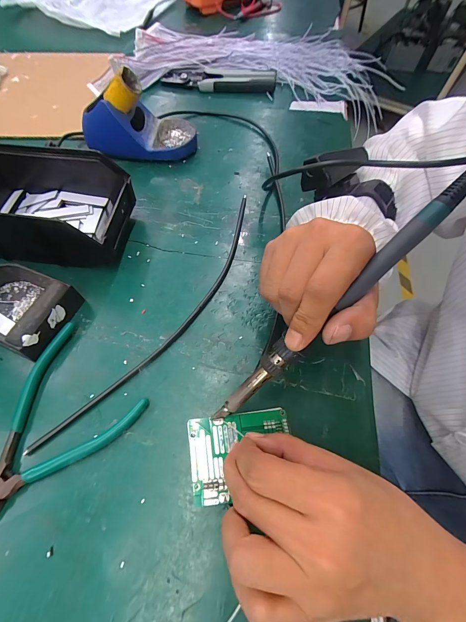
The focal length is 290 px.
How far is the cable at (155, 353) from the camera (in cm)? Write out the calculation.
Edges: (246, 202), (26, 456)
Physical size: about 34.1 cm
Size in the image = sqrt((246 - 26)^2 + (456 - 202)^2) = 336 px
Distance = focal length * physical size / size in the image = 290 * 34.1 / 336 = 29.4 cm
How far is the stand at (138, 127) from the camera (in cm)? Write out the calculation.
Edges: (110, 81), (193, 155)
Physical size: about 14.8 cm
Size in the image = sqrt((193 - 110)^2 + (155 - 81)^2) = 111 px
Distance = focal length * physical size / size in the image = 290 * 14.8 / 111 = 38.7 cm
